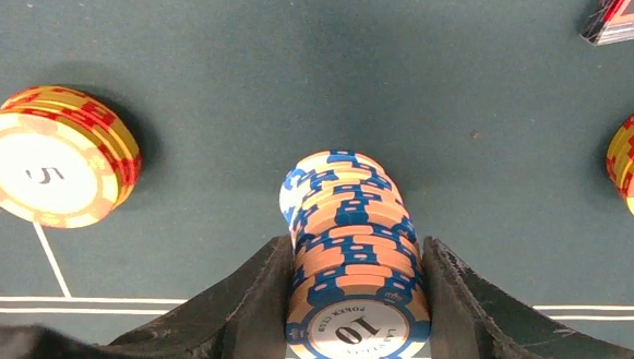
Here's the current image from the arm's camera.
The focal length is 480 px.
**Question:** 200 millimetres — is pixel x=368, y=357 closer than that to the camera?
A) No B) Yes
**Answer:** B

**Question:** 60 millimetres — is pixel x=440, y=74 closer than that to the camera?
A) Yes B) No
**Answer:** B

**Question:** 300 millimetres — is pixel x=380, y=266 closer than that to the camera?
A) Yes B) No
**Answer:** A

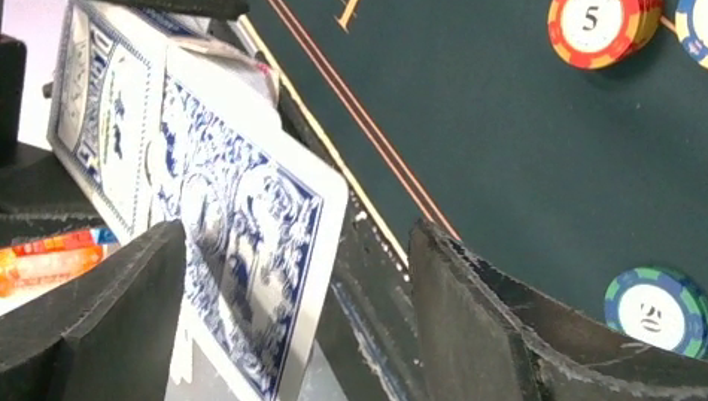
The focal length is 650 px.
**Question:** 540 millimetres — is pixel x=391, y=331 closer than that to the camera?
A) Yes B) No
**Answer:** A

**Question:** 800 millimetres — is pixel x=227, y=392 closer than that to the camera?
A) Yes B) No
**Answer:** A

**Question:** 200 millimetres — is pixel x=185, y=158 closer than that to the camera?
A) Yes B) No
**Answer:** A

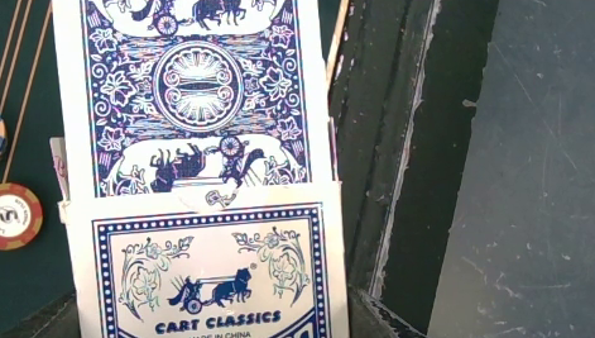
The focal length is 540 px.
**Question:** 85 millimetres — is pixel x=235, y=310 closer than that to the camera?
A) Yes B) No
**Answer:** B

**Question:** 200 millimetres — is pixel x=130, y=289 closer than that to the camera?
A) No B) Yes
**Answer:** B

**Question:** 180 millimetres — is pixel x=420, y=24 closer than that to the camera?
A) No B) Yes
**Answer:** A

